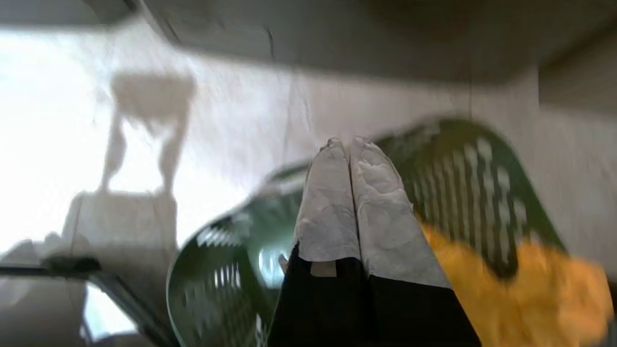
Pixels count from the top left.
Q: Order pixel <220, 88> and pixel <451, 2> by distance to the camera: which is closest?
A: Pixel <451, 2> is nearer the lens.
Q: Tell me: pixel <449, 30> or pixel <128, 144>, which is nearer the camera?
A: Pixel <449, 30>, by the look of it.
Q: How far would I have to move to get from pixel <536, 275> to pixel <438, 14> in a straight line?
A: They're about 12.7 inches apart.
